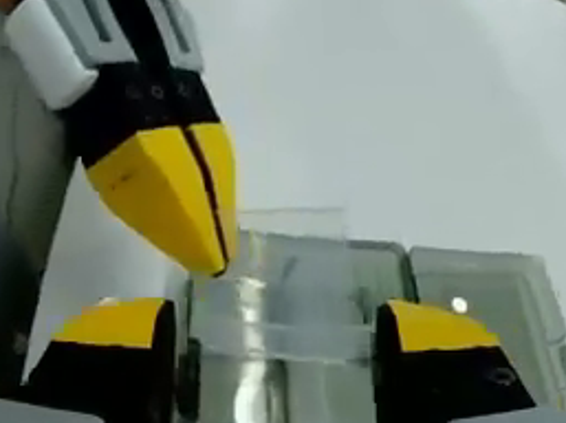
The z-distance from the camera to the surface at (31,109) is 28cm.
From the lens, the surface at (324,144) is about 36cm away.
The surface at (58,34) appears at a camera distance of 11cm.
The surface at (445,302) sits 26cm from the camera.
